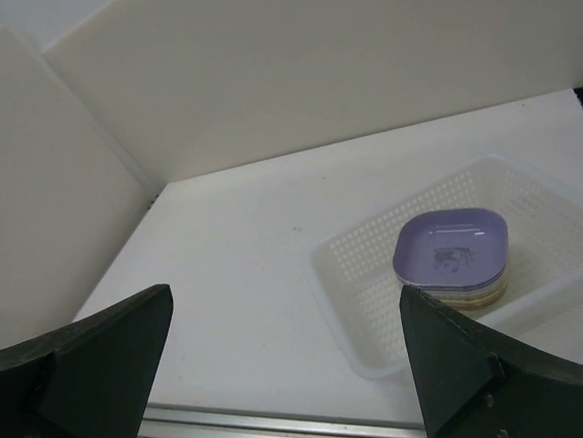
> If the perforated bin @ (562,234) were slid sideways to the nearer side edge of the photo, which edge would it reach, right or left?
right
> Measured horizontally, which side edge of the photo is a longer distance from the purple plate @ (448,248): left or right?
left
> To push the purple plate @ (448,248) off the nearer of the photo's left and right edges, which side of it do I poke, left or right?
left
